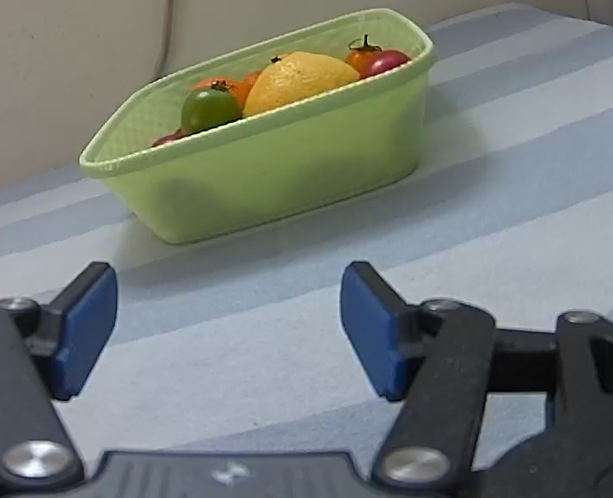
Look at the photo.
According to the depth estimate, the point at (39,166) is 21.7 inches from the camera.
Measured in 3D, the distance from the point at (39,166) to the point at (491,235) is 17.7 inches.
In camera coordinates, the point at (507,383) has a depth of 3.5 inches.
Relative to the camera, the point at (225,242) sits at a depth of 11.7 inches.
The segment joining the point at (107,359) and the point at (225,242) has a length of 3.3 inches.
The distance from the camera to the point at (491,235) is 9.2 inches.
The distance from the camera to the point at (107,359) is 9.5 inches.
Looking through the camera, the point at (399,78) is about 10.2 inches away.
